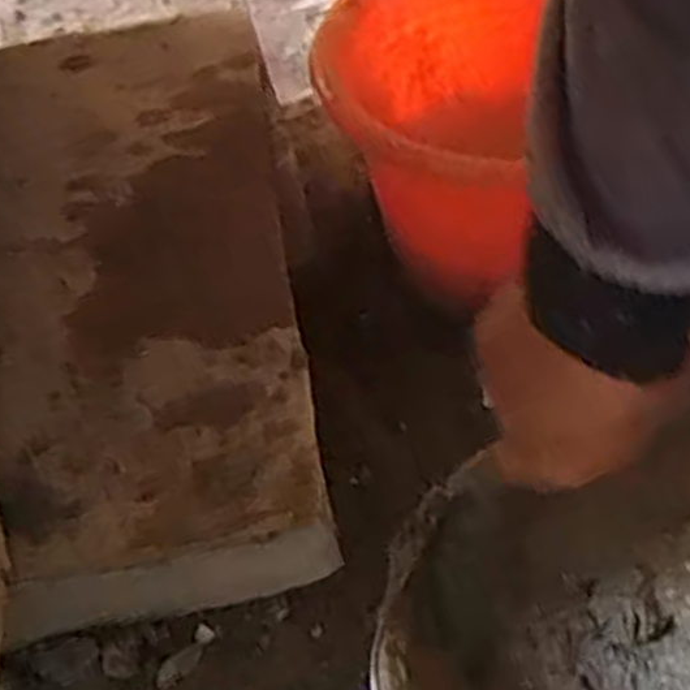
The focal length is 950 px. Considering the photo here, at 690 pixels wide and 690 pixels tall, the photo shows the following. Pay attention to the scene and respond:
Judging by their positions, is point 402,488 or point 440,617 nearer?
point 440,617

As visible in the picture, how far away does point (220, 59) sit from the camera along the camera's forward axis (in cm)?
71.2

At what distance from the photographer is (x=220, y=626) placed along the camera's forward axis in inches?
22.70

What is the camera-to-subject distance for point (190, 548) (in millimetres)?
487

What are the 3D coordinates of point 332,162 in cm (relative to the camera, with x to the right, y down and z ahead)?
(-1.0, -15.2, 79.7)

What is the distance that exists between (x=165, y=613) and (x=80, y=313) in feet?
0.617

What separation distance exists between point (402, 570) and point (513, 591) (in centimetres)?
8.5

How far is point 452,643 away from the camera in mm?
501

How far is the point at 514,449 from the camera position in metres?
0.401

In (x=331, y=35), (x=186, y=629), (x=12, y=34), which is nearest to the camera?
(x=186, y=629)

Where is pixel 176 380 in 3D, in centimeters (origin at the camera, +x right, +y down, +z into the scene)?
(-9.5, 2.0, 54.6)

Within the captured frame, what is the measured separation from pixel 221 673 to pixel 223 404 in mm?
167

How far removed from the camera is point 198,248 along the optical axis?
615 mm

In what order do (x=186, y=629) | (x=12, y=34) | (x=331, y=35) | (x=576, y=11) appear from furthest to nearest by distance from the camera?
(x=12, y=34) → (x=331, y=35) → (x=186, y=629) → (x=576, y=11)

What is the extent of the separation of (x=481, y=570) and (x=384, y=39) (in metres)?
0.422

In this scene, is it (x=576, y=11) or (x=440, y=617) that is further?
(x=440, y=617)

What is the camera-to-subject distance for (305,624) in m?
0.581

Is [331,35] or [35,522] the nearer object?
[35,522]

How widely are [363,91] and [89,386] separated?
1.077 ft

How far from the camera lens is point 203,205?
2.068 feet

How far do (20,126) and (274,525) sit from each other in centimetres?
36.9

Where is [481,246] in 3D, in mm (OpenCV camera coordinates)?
(87, -63, 611)

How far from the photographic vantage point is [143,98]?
694mm
